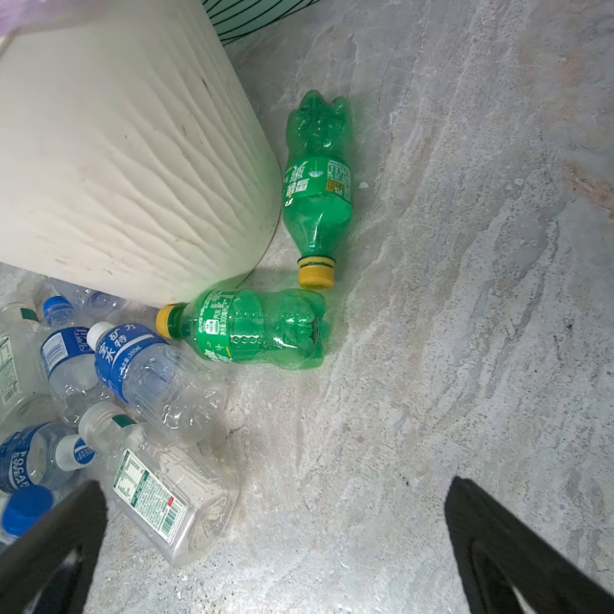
Which way in the image should the white cap at x=102, y=327 be dragged so it ends up nearer the yellow cap at x=316, y=267, left or right?
Answer: Right.
Panning a tight window horizontally from the white cap at x=102, y=327 toward the green bottle at x=238, y=325: is that a pan to the right or left?
Answer: Right.
